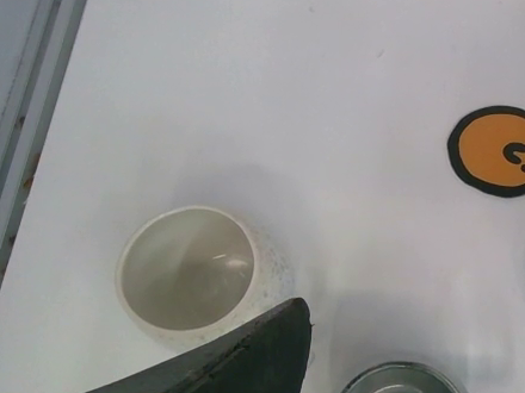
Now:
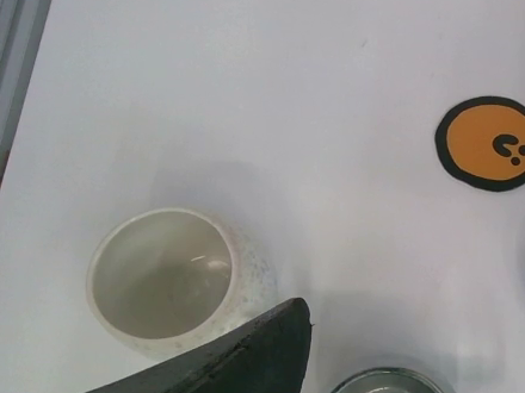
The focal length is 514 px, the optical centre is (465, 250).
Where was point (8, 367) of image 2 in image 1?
[34, 360]
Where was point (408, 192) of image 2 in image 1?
[421, 196]
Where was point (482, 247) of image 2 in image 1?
[492, 250]
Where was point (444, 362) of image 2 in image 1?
[454, 362]
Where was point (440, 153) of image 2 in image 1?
[452, 159]
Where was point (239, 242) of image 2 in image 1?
[261, 240]
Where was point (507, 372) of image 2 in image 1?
[516, 372]
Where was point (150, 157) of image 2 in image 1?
[174, 160]
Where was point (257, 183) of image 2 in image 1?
[275, 186]
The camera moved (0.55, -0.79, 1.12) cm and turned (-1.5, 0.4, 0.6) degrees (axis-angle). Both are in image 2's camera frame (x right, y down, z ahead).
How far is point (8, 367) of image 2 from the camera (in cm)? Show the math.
Match in image 1: (34, 360)
Lens distortion: small
Without the rotation = (34, 360) rotated by (1.5, -0.4, -0.6) degrees = (31, 351)
Shift in x = 31 - 8 = 23 px
Pixels from centre = 31 - 465 = -434 px
Depth = (focal length × move right - pixels from centre × move ahead) / shift = (514 × 0.55 - (-434) × 1.12) / 23 = (282.7 - (-486.08)) / 23 = 768.78 / 23 = 33.4 cm
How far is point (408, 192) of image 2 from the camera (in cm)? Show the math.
Match in image 1: (421, 196)
Lens distortion: small
Without the rotation = (421, 196) rotated by (1.5, -0.4, -0.6) degrees = (417, 183)
Shift in x = 417 - 408 = 9 px, too small to triangulate
Depth ≈ 39.3 cm
